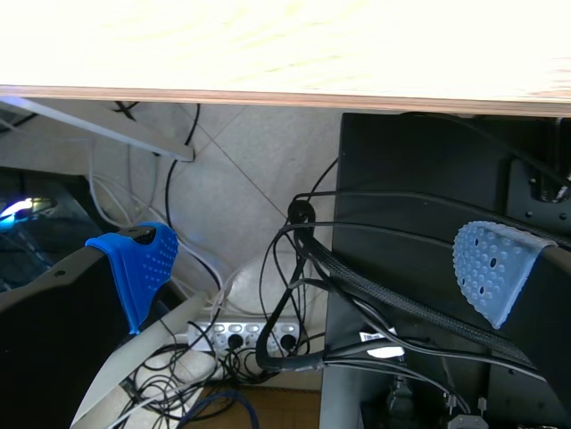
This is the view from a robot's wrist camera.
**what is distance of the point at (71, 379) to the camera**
Around 74 mm

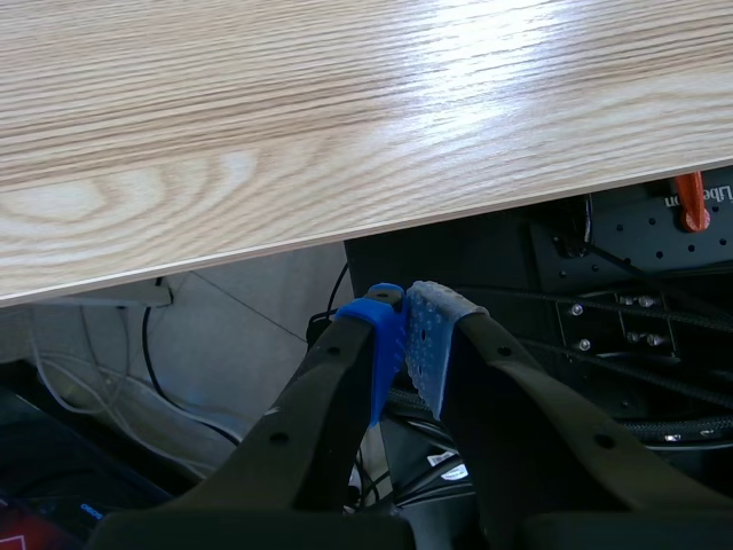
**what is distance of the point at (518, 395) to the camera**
Around 77 mm

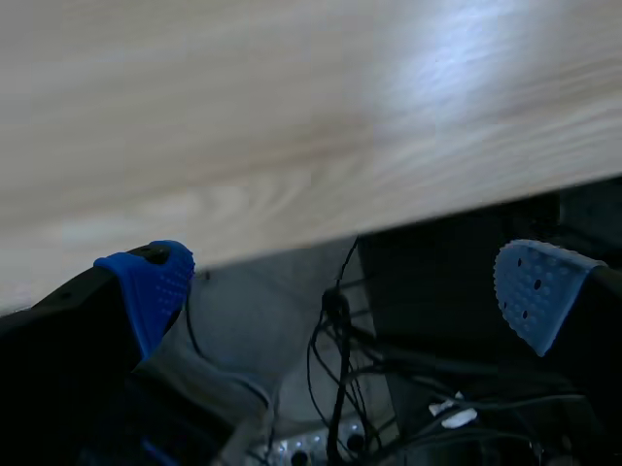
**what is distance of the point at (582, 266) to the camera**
Around 78 mm

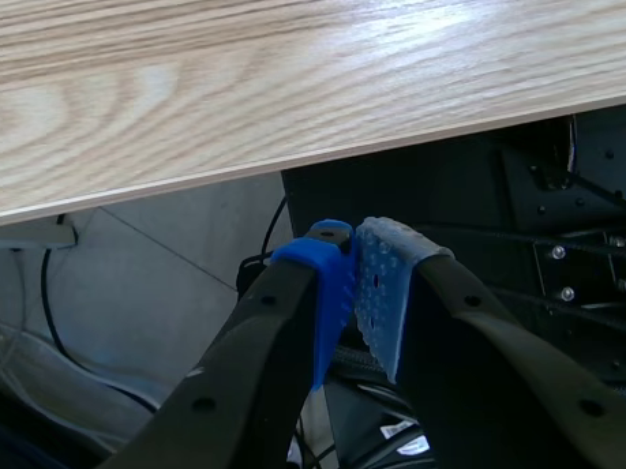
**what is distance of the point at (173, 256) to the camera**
Around 877 mm

